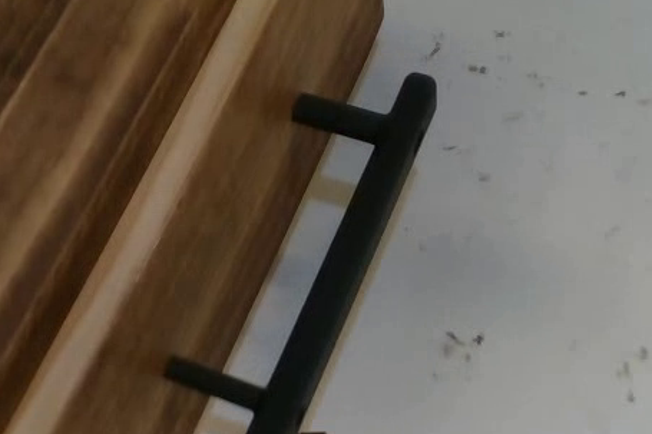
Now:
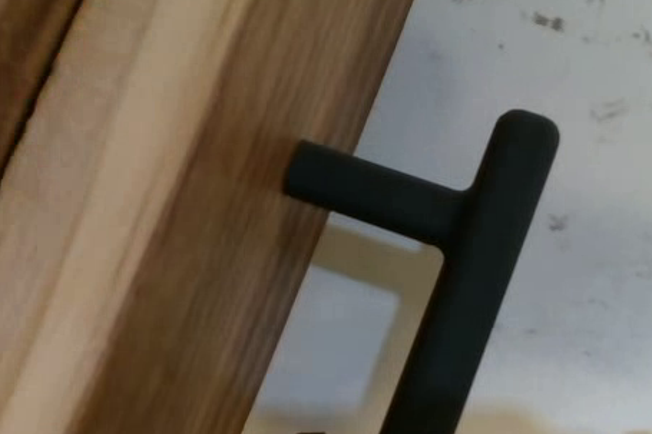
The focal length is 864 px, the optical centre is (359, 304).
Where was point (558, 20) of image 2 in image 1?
[483, 68]
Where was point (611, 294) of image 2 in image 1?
[513, 215]
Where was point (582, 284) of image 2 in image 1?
[496, 211]
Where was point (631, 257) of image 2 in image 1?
[525, 195]
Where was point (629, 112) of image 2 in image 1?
[524, 116]
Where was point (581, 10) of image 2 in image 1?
[496, 63]
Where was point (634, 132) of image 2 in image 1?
[527, 127]
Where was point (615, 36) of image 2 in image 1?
[516, 76]
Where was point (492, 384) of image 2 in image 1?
[441, 268]
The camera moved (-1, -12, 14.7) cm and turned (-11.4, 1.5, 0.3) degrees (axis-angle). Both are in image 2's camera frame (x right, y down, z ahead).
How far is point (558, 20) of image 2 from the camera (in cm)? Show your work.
Same point in image 1: (483, 68)
Lens distortion: small
Without the rotation = (483, 68) rotated by (11.4, -1.5, -0.3) degrees = (467, -130)
Shift in y = -130 - 20 = -150 px
Pixels from centre = -130 - 304 = -434 px
Depth = (focal length * move down - pixels from centre * move ahead) / shift = (864 * (-12) - (-434) * 14.7) / (-150) = (-10368 - (-6379.8)) / (-150) = -3988.2 / (-150) = 26.6 cm
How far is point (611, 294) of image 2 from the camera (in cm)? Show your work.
Same point in image 1: (513, 215)
Lens distortion: small
Without the rotation = (513, 215) rotated by (11.4, -1.5, -0.3) degrees = (495, 35)
Shift in y = 35 - 294 = -259 px
Pixels from centre = 35 - 304 = -269 px
Depth = (focal length * move down - pixels from centre * move ahead) / shift = (864 * (-12) - (-269) * 14.7) / (-259) = (-10368 - (-3954.3)) / (-259) = -6413.7 / (-259) = 24.8 cm
